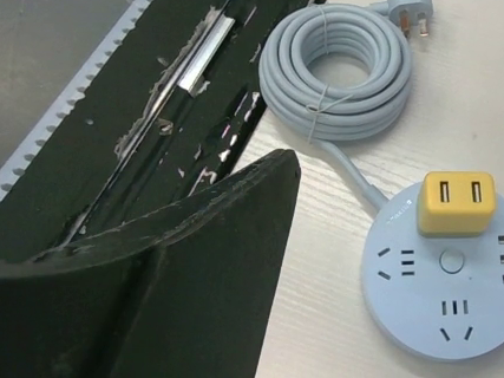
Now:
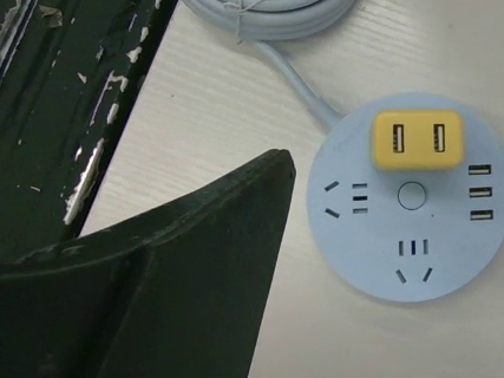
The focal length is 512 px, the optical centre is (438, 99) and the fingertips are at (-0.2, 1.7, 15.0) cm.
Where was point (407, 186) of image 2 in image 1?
[448, 252]
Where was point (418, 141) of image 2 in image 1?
[459, 194]
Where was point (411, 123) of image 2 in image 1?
[454, 180]
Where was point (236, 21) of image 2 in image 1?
[312, 121]
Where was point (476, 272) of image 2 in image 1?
out of view
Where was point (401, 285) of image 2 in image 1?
[446, 342]
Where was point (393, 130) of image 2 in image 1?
[440, 186]
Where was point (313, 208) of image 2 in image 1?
[367, 271]
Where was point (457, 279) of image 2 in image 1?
[494, 338]
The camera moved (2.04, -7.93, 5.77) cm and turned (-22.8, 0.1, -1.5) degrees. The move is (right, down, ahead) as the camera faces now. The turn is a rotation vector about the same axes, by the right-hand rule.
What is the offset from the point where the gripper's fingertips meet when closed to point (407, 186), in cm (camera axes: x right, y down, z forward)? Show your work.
Match in image 1: (448, 252)
Lens distortion: small
Corrected for the turn = (448, 252) rotated by (22.8, -0.1, 1.5) degrees = (446, 44)
Parallax in y = 44 - 186 = -142 px
Pixels from centre = 44 - 99 = -55 px
Depth = (focal length * move down - pixels from centre * move ahead) / parallax = (512 * (-7.93) - (-55) * 5.77) / (-142) = (-4060.16 - (-317.35)) / (-142) = -3742.81 / (-142) = 26.4 cm
Right of the camera = (x - centre x) * depth / focal length = (407 - 438) * 26.4 / 512 = -1.6 cm
Down from the camera = (y - centre y) * depth / focal length = (186 - 99) * 26.4 / 512 = 4.5 cm
Offset = (right, down, depth) - fingertips = (-1.6, 4.5, 26.4) - (-0.2, 1.7, 15.0) = (-1.4, 2.8, 11.4) cm
Between the fingers? no
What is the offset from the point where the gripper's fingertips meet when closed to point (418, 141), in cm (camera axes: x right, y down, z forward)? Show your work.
Match in image 1: (459, 194)
Lens distortion: small
Corrected for the turn = (459, 194) rotated by (22.8, -0.1, 1.5) degrees = (458, -12)
Parallax in y = -12 - 141 = -153 px
Pixels from centre = -12 - 99 = -111 px
Depth = (focal length * move down - pixels from centre * move ahead) / parallax = (512 * (-7.93) - (-111) * 5.77) / (-153) = (-4060.16 - (-640.47)) / (-153) = -3419.69 / (-153) = 22.4 cm
Right of the camera = (x - centre x) * depth / focal length = (418 - 438) * 22.4 / 512 = -0.9 cm
Down from the camera = (y - centre y) * depth / focal length = (141 - 99) * 22.4 / 512 = 1.8 cm
Offset = (right, down, depth) - fingertips = (-0.9, 1.8, 22.4) - (-0.2, 1.7, 15.0) = (-0.7, 0.1, 7.4) cm
Between the fingers? no
